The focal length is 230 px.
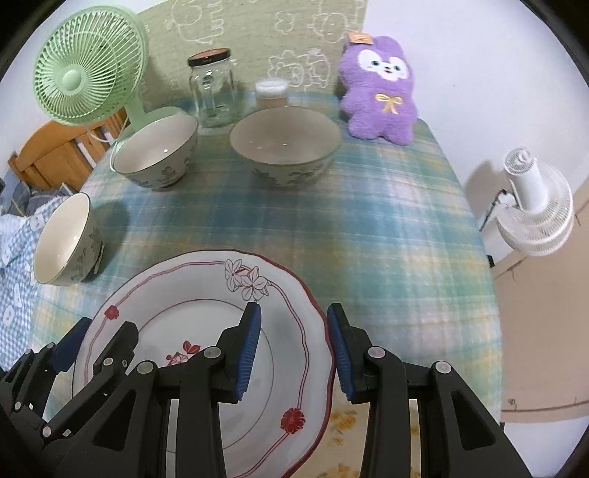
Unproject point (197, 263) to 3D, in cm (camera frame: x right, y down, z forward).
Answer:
(-6.6, 0.8, 14.7)

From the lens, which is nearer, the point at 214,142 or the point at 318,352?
the point at 318,352

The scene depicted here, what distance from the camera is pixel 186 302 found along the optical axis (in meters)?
0.150

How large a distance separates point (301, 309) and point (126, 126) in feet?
2.051

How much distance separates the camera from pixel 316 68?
34.1cm

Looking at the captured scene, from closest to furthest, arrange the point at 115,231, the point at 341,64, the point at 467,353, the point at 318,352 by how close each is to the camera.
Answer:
the point at 318,352 → the point at 467,353 → the point at 115,231 → the point at 341,64

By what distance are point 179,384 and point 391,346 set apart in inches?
7.27

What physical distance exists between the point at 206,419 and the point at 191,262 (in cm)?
11.6

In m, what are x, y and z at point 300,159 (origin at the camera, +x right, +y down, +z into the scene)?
(0.009, -0.116, 0.267)

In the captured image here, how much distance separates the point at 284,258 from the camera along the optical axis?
0.227 metres

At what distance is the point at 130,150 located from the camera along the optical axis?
9.28 inches

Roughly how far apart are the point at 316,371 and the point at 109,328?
0.150 meters

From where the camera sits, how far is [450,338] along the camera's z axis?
186 millimetres

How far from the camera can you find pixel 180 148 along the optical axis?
21.4 cm

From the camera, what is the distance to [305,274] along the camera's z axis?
220 millimetres

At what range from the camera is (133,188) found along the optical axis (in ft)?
0.916

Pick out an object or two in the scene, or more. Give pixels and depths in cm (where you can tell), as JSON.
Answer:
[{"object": "white plate", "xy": [184, 290], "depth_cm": 15.0}, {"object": "white fan", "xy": [533, 206]}]

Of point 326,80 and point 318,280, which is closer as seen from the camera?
point 318,280
